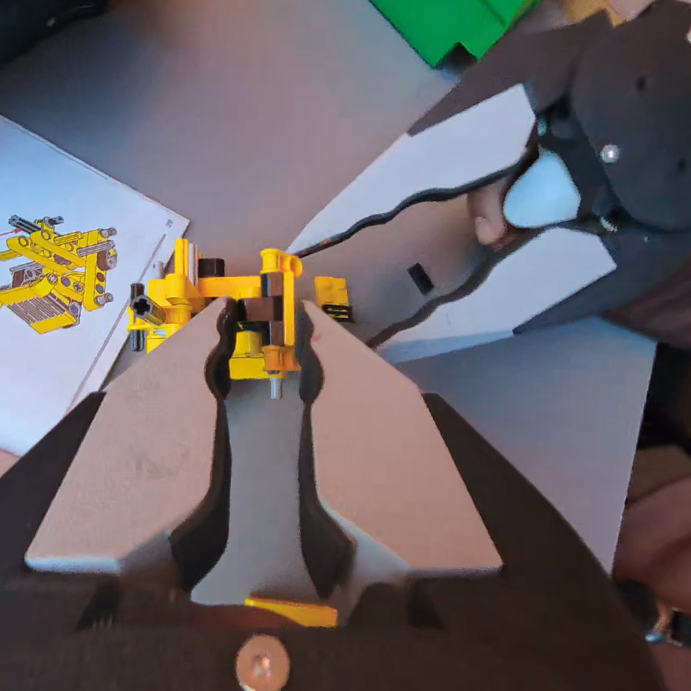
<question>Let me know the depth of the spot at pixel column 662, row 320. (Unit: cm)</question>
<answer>33.6 centimeters</answer>
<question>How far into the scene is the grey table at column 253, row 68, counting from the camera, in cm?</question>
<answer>24.8 centimeters</answer>
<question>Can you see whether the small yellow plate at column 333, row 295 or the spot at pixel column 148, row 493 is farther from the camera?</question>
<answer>the small yellow plate at column 333, row 295</answer>
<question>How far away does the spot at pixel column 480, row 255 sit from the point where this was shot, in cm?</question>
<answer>30.2 centimeters</answer>
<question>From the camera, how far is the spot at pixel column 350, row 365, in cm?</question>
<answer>10.4 centimeters</answer>
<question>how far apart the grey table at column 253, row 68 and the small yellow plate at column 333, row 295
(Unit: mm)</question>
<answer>137 millimeters</answer>
